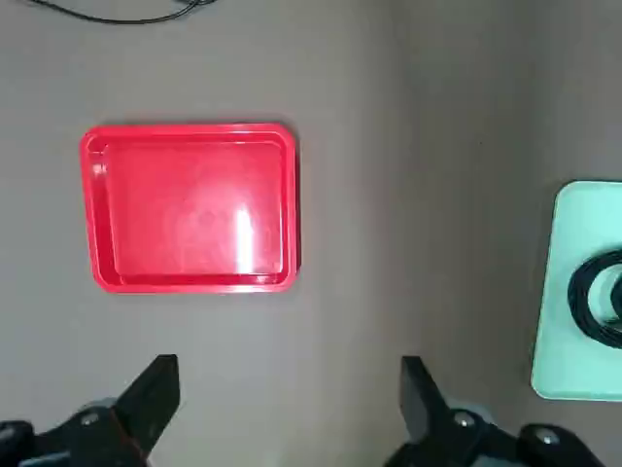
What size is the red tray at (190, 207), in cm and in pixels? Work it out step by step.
Actual size ≈ 34.3 cm
Opposite edges: (85, 210), (298, 206)
Apparent size = sqrt((298 - 85)^2 + (210 - 206)^2) = 213 px
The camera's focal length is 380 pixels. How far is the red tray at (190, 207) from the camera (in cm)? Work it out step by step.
Depth = focal length * actual size / apparent size = 380 * 34.3 / 213 = 61.2 cm
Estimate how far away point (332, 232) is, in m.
0.625
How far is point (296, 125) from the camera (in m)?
0.599
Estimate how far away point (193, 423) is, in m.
0.682
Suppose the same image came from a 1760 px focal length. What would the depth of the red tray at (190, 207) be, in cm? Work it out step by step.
Depth = focal length * actual size / apparent size = 1760 * 34.3 / 213 = 283.4 cm
